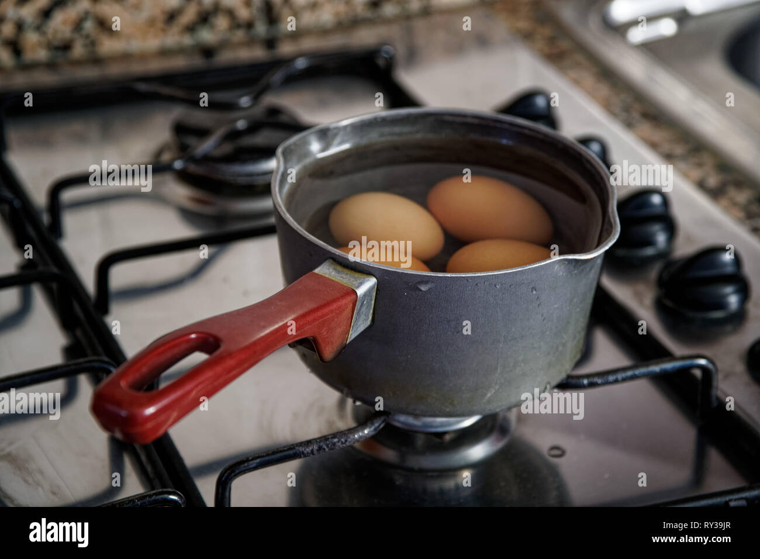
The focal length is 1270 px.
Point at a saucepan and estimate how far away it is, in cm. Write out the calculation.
Position in the image: (392, 306)
Endpoints: (92, 401), (612, 199)
Size in the image = sqrt((612 - 92)**2 + (401 - 199)**2) = 558 px
True size ~ 23.2 cm
Depth = focal length * true size / size in the image = 1270 * 23.2 / 558 = 52.8 cm
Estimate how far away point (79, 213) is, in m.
0.742
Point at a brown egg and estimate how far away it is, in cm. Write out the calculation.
Position in the image: (488, 210)
Endpoints: (427, 197), (552, 225)
Size in the image = sqrt((552 - 427)**2 + (225 - 197)**2) = 128 px
True size ~ 6.0 cm
Depth = focal length * true size / size in the image = 1270 * 6.0 / 128 = 59.5 cm
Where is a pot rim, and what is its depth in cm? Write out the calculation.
Position in the image: (463, 113)
Endpoints: (277, 165), (615, 199)
Size in the image = sqrt((615 - 277)**2 + (199 - 165)**2) = 340 px
True size ~ 15.3 cm
Depth = focal length * true size / size in the image = 1270 * 15.3 / 340 = 57.1 cm
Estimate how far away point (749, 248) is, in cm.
69.4
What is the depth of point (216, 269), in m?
0.701
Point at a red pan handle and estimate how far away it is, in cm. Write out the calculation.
Position in the image: (232, 349)
Endpoints: (96, 415), (374, 280)
Size in the image = sqrt((374 - 96)**2 + (415 - 280)**2) = 309 px
True size ~ 11.5 cm
Depth = focal length * true size / size in the image = 1270 * 11.5 / 309 = 47.3 cm
